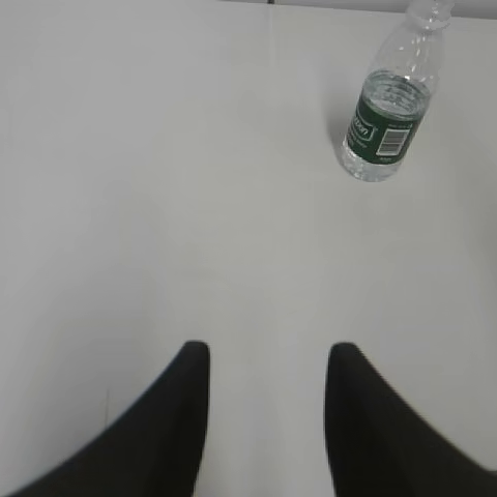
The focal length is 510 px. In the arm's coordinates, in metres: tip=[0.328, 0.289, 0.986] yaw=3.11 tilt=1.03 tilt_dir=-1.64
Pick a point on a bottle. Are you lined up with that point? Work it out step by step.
Bottle: pixel (401, 83)
Where the gripper would land if it went straight down: below the image
Error right in the image ≈ 0.114 m
Error up in the image ≈ 0.299 m
Image right, in the arm's axes = (cos(yaw), sin(yaw)) = (cos(3.11), sin(3.11)) = (-1.000, 0.032)
Image up, in the arm's axes = (-sin(yaw), cos(yaw)) = (-0.032, -1.000)
Move = error right × image right + error up × image up = 0.114 × (-1.000, 0.032) + 0.299 × (-0.032, -1.000) = (-0.124, -0.295) m
Target = tip + move = (0.328, 0.289) + (-0.124, -0.295) = (0.204, -0.006) m
Length of the move = √((-0.124)² + (-0.295)²) = 0.320 m
Lined up (within 0.02 m)? 0.320 ≥ 0.02, so no
